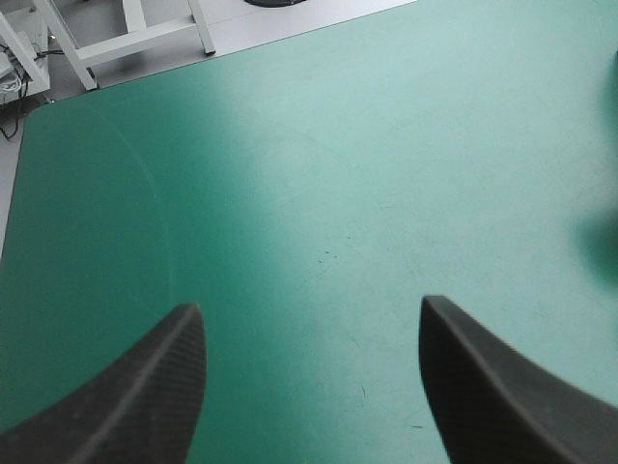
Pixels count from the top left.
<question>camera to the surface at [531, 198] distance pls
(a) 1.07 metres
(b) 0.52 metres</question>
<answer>b</answer>
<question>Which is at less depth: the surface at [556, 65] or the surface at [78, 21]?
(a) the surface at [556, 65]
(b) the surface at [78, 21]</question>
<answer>a</answer>
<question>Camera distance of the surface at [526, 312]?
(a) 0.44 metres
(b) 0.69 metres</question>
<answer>a</answer>
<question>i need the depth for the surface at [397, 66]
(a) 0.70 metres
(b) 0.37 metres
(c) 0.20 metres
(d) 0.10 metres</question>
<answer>a</answer>
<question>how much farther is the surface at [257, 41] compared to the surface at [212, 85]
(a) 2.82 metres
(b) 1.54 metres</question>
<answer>b</answer>
